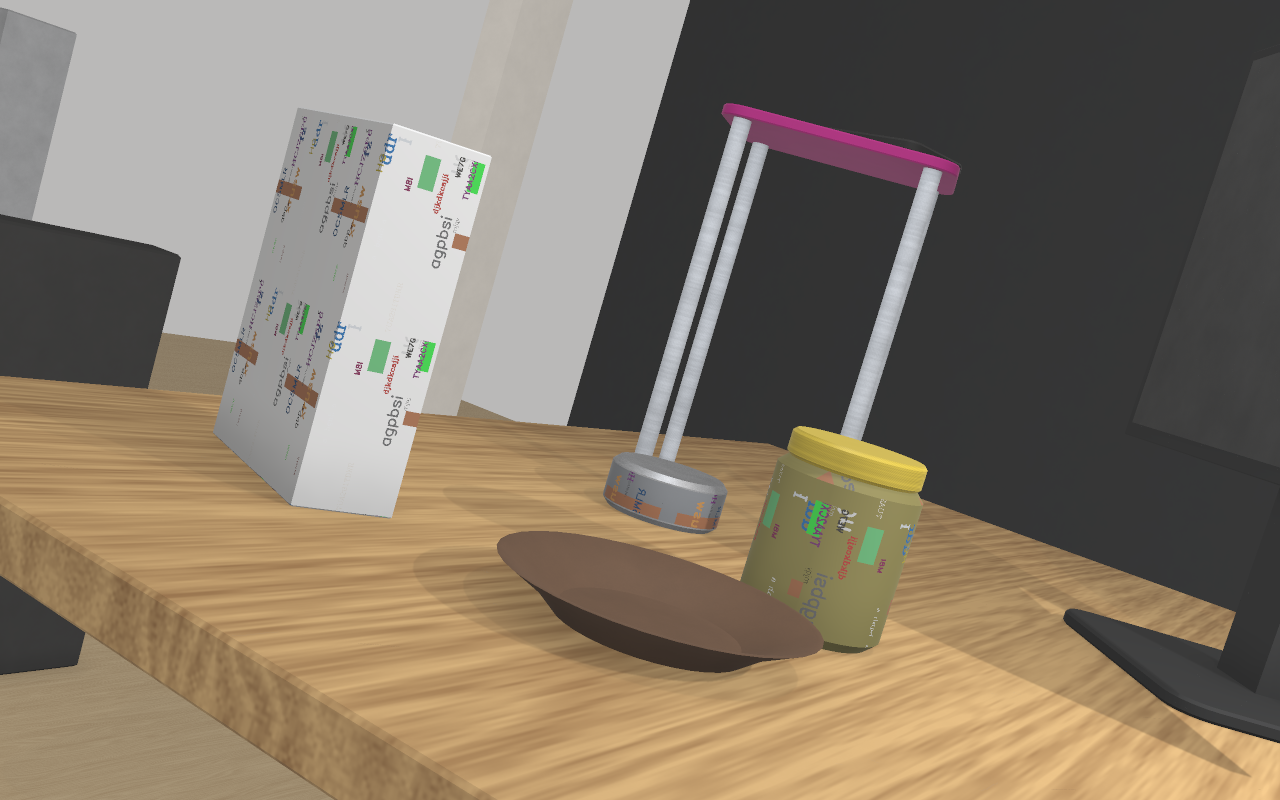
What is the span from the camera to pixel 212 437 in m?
0.739

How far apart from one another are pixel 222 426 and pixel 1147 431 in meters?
0.770

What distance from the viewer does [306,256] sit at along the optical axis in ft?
2.228

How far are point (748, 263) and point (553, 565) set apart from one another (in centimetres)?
443.2

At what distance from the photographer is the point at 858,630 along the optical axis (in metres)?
0.665

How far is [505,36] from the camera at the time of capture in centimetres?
317.7

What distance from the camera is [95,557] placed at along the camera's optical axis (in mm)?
486

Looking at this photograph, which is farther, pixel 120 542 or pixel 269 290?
pixel 269 290

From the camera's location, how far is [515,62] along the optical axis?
125.98 inches

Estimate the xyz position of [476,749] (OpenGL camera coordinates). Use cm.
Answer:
(-5.3, -11.4, -41.1)

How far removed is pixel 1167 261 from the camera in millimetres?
3458

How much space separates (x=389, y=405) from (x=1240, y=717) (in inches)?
21.12

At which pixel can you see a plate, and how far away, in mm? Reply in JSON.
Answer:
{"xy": [657, 603], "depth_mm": 644}

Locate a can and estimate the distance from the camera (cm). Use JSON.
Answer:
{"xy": [664, 493], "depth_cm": 86.0}

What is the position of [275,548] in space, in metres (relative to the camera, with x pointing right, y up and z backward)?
(-0.162, -0.066, -0.562)

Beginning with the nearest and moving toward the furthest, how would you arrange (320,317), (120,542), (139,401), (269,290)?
1. (120,542)
2. (320,317)
3. (269,290)
4. (139,401)

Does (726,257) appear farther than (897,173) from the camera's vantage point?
Yes

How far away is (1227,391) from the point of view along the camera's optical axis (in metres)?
0.975

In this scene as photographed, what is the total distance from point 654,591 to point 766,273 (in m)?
4.301
